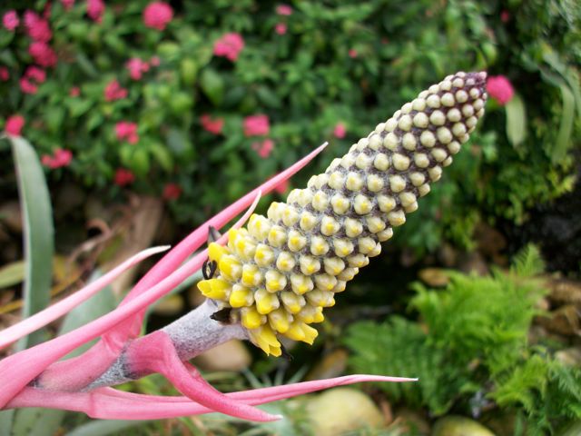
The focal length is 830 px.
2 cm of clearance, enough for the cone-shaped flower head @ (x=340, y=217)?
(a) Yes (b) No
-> (b) No
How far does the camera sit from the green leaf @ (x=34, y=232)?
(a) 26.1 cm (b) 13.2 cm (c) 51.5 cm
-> (c) 51.5 cm
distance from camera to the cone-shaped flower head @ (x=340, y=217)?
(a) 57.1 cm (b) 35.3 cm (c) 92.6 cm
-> (b) 35.3 cm
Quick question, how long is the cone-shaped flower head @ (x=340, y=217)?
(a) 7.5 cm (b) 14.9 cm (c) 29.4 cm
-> (b) 14.9 cm
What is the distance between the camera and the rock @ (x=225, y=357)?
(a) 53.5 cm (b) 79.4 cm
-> (b) 79.4 cm
